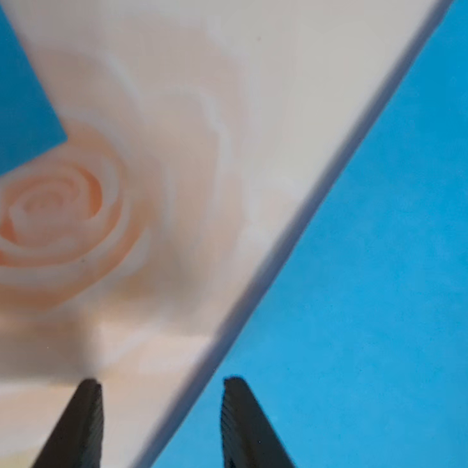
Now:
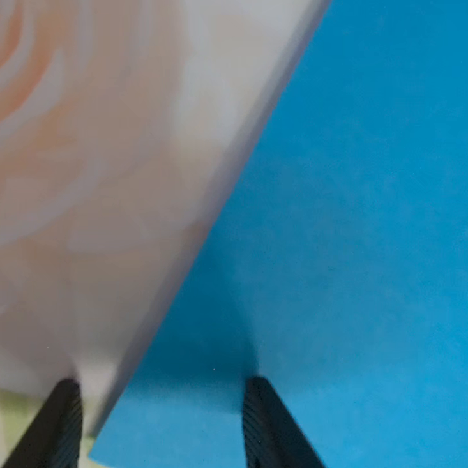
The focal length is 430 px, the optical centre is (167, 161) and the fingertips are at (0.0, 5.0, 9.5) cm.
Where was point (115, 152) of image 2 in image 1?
[182, 296]
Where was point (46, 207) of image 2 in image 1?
[122, 342]
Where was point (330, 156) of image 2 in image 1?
[330, 280]
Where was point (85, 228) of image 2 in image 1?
[152, 356]
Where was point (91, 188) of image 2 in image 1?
[160, 325]
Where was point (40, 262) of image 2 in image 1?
[115, 384]
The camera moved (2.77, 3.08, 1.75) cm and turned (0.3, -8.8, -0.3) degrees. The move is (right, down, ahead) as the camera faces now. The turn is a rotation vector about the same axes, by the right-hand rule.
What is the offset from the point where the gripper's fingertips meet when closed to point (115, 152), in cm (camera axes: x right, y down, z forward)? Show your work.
Same point in image 1: (182, 296)
Lens distortion: small
With the camera's turn undone = (182, 296) rotated by (-0.3, 8.8, 0.3) degrees = (248, 301)
Shift in y = 301 - 152 = 149 px
Pixels from centre = 301 - 161 = 140 px
Depth = (focal length * move down - pixels from centre * move ahead) / shift = (430 * 3.08 - 140 * 1.75) / 149 = (1324.4 - 245) / 149 = 1079.4 / 149 = 7.2 cm
Right of the camera = (x - centre x) * depth / focal length = (115 - 167) * 7.2 / 430 = -0.9 cm
Down from the camera = (y - centre y) * depth / focal length = (152 - 161) * 7.2 / 430 = -0.2 cm
Offset = (right, down, depth) - fingertips = (-0.9, -0.2, 7.2) - (0.0, 5.0, 9.5) = (-0.9, -5.2, -2.3) cm
Between the fingers? no
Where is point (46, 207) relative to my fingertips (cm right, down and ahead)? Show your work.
Same point in image 1: (122, 342)
Lens distortion: small
With the camera's turn undone = (122, 342) rotated by (-0.3, 8.8, 0.3) degrees = (187, 344)
Shift in x = 187 - 46 = 141 px
Pixels from centre = 187 - 167 = 20 px
Depth = (focal length * move right - pixels from centre * move ahead) / shift = (430 * 2.77 - 20 * 1.75) / 141 = (1191.1 - 35) / 141 = 1156.1 / 141 = 8.2 cm
Right of the camera = (x - centre x) * depth / focal length = (46 - 167) * 8.2 / 430 = -2.3 cm
Down from the camera = (y - centre y) * depth / focal length = (207 - 161) * 8.2 / 430 = 0.9 cm
Offset = (right, down, depth) - fingertips = (-2.3, 0.9, 8.2) - (0.0, 5.0, 9.5) = (-2.3, -4.1, -1.3) cm
Between the fingers? no
